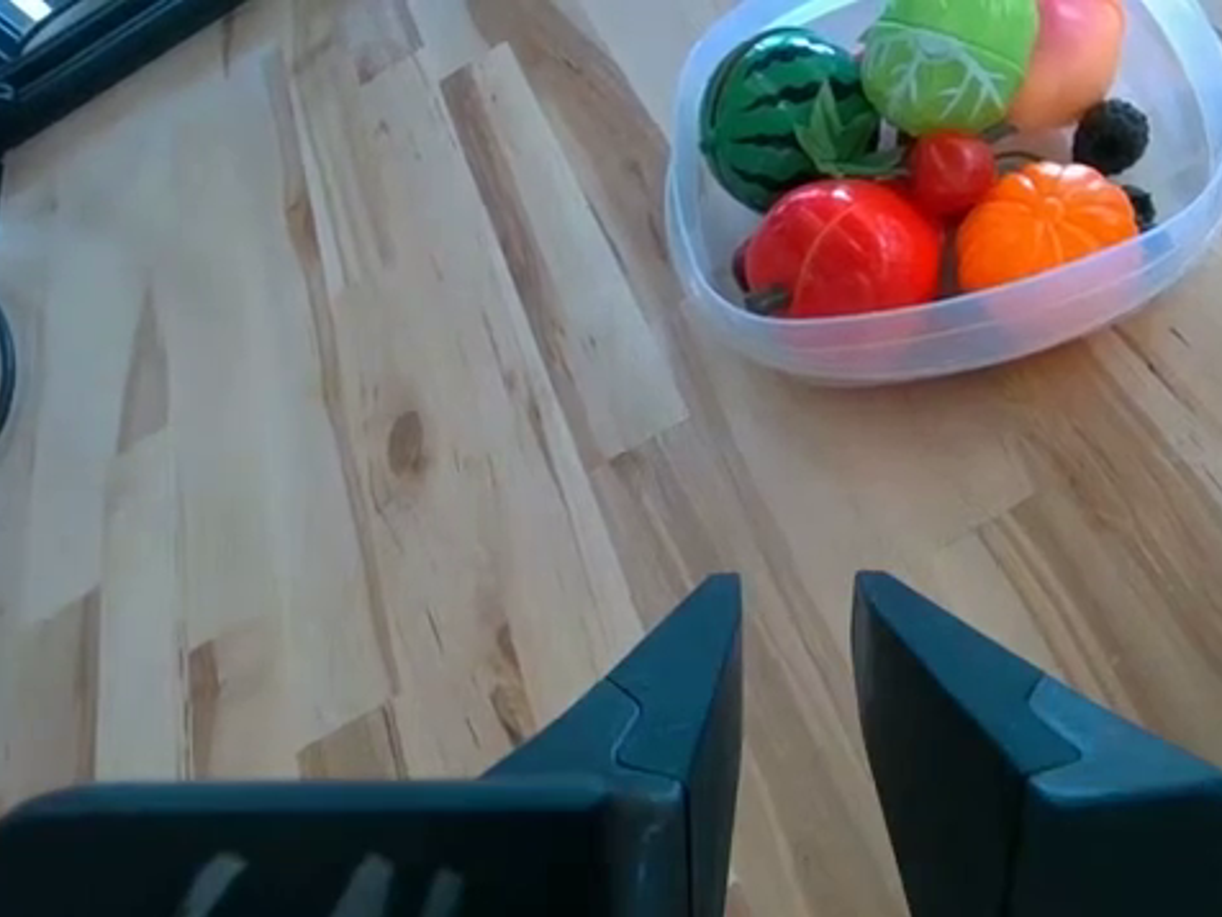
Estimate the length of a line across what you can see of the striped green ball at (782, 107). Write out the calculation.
True size ≈ 6.0 cm
Edges: (713, 177), (840, 50)
Size in pixels = √((840 − 713)² + (177 − 50)²) = 180 px
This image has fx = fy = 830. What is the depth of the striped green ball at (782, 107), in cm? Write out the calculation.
Distance from the camera = focal length × true size ÷ size in pixels = 830 × 6.0 ÷ 180 = 27.7 cm
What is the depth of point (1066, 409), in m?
0.26
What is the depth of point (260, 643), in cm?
32.0
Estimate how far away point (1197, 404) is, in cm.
24.8
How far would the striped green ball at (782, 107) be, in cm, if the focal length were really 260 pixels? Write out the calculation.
Distance from the camera = focal length × true size ÷ size in pixels = 260 × 6.0 ÷ 180 = 8.7 cm
